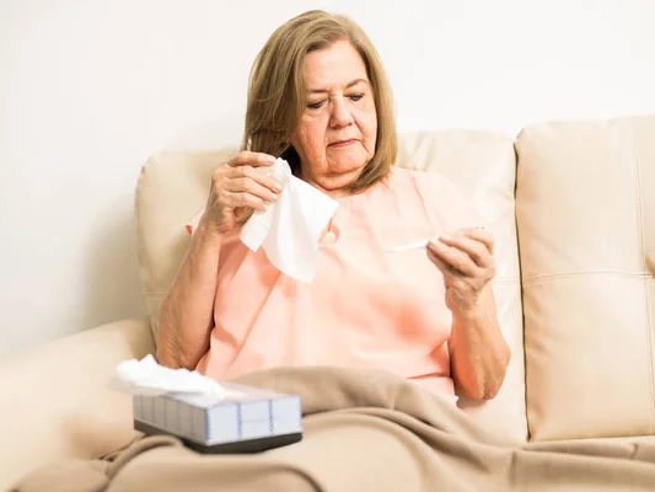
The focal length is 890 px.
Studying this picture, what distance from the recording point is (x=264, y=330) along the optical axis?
1.49 metres

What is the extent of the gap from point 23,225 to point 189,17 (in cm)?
64

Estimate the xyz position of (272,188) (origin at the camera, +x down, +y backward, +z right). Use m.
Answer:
(-0.09, -1.48, -0.09)

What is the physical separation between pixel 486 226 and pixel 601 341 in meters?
0.29

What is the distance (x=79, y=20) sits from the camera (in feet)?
6.89

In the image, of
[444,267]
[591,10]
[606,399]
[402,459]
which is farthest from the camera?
[591,10]

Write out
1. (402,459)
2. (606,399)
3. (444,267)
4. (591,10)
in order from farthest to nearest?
(591,10)
(606,399)
(444,267)
(402,459)

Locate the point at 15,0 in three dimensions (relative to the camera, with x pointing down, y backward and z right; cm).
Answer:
(-58, -212, -74)

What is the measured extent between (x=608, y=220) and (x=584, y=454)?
0.59m

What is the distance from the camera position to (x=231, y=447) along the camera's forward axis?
41.4 inches

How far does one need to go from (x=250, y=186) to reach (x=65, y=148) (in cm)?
83

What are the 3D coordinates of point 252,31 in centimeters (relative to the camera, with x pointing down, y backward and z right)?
(-49, -202, -17)

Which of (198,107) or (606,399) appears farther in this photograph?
(198,107)

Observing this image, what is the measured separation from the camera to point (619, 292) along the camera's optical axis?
160 cm

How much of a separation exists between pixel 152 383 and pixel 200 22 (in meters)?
1.13

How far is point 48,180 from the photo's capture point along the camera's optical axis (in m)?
2.13

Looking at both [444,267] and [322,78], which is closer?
[444,267]

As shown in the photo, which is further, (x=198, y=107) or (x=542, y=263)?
(x=198, y=107)

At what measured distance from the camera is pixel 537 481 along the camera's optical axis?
113 cm

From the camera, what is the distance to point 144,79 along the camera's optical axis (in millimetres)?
2077

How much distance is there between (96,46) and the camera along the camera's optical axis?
2096 millimetres

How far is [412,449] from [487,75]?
3.46ft

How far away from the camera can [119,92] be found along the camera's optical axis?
209 centimetres
